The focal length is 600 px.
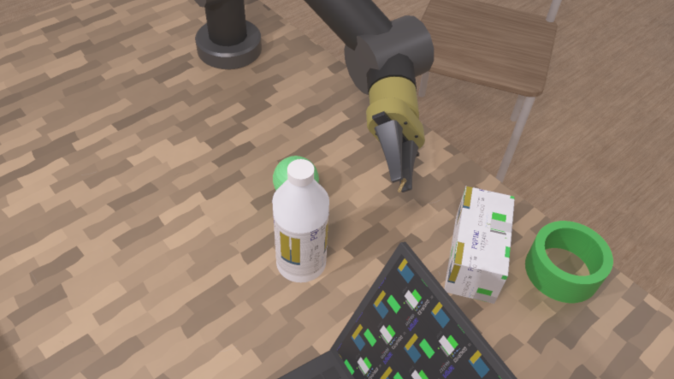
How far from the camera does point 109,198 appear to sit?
2.855 ft

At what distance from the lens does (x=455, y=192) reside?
905 mm

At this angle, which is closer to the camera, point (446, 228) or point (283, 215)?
point (283, 215)

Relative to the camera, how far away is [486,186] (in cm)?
91.6

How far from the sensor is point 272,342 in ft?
2.412

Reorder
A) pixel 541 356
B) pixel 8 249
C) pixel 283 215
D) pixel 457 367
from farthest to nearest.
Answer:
pixel 8 249, pixel 541 356, pixel 283 215, pixel 457 367

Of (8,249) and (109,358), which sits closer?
(109,358)

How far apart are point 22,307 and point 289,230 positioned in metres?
0.358

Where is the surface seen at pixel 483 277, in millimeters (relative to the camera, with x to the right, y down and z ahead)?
(183, 110, 746)

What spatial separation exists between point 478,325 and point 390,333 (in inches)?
6.92

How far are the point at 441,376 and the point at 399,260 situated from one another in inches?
4.78

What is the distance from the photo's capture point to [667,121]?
2.426 m

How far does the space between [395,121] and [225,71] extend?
426mm

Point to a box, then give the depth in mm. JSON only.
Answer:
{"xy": [481, 245], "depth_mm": 758}

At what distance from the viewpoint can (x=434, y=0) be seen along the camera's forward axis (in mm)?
2091

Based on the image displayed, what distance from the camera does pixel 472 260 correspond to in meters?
0.743

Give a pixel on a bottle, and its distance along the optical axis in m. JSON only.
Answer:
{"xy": [300, 224], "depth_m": 0.694}

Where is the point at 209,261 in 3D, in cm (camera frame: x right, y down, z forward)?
(-17.2, 9.7, 80.7)

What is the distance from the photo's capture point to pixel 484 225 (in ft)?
2.556
